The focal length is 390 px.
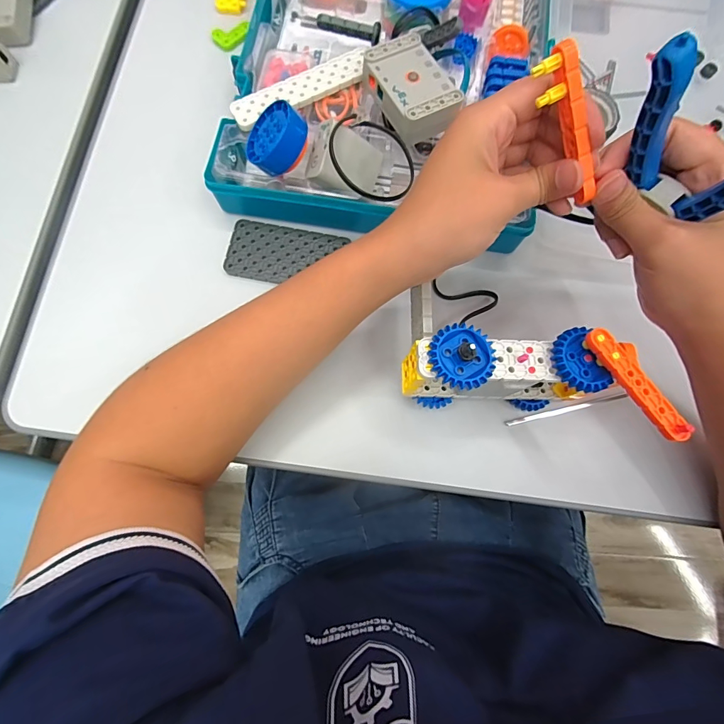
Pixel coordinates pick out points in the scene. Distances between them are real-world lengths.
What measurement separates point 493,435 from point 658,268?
0.153 metres

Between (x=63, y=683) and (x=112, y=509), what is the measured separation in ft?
0.259

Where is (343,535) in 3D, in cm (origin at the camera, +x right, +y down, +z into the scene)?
(-2.0, 18.4, 41.5)

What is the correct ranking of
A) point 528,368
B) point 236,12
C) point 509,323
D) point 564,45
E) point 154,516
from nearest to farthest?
1. point 564,45
2. point 154,516
3. point 528,368
4. point 509,323
5. point 236,12

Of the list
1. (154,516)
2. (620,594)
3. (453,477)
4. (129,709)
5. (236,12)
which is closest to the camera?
(129,709)

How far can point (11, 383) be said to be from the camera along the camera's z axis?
310mm

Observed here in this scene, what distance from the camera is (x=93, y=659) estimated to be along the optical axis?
0.140m

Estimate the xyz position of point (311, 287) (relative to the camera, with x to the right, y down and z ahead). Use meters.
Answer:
(-0.029, -0.042, 0.222)

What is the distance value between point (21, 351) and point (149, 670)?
29.0 centimetres

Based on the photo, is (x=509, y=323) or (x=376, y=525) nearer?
(x=509, y=323)

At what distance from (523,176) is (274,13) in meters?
0.310

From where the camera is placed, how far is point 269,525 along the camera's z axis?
450mm

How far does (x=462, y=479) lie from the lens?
298 mm

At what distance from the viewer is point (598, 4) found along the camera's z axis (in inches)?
15.48

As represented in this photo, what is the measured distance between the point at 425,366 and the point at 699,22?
428 millimetres

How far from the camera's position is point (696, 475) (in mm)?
295

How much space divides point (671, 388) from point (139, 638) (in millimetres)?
376

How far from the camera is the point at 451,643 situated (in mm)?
250

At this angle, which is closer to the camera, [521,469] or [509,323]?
[521,469]

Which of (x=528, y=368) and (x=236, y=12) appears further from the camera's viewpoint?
(x=236, y=12)

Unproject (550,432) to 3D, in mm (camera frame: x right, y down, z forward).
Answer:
(148, 55, 307)

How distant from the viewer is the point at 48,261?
330 mm

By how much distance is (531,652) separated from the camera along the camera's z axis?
0.243m
